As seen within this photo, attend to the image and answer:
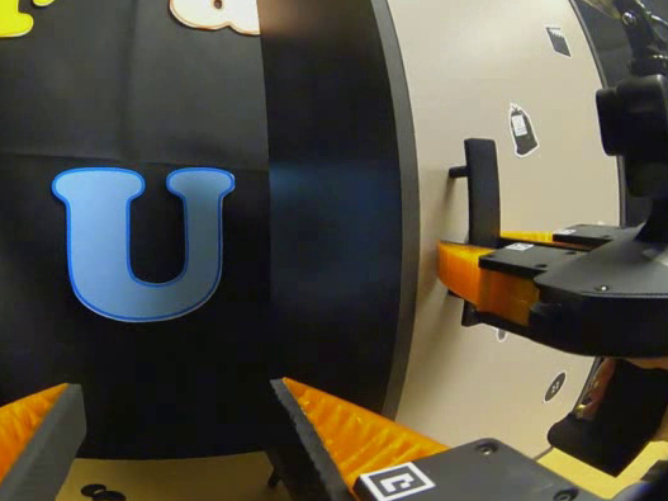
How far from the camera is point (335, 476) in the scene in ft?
0.31

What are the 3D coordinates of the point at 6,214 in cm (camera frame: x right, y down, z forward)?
(-50.4, -5.0, 48.0)

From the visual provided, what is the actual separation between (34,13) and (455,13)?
0.69 m

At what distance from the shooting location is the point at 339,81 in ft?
1.11

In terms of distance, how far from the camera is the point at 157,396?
0.66 metres

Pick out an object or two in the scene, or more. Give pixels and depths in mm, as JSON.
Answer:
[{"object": "handle", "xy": [483, 178], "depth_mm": 268}, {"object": "cabinet", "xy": [331, 178], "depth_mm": 380}]

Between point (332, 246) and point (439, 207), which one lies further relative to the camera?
point (332, 246)

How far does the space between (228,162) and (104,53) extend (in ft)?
1.06

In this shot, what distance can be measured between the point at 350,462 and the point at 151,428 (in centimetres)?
72.4

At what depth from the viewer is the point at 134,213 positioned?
1.972 feet

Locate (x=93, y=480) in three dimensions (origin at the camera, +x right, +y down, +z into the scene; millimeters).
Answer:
(-364, 499, 536)

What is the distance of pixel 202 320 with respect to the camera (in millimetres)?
687

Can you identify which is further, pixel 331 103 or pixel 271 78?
pixel 271 78

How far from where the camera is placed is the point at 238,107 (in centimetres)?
69.3

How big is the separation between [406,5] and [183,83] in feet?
1.64

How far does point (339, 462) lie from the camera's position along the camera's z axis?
0.336ft

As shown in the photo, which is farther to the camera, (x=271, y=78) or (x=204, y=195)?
(x=204, y=195)

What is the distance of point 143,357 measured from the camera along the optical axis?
0.64 meters
